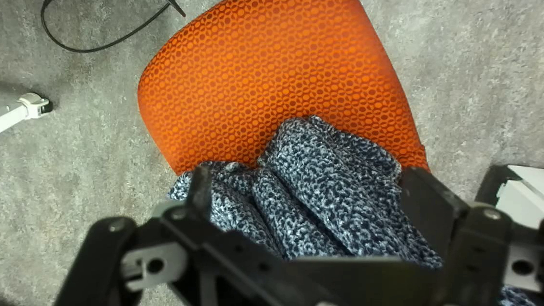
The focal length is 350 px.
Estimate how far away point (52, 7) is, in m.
1.26
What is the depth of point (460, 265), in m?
0.08
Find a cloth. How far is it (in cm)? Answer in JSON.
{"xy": [310, 205], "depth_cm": 53.9}
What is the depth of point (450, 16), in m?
1.06
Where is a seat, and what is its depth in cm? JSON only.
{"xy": [276, 58], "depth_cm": 70.5}
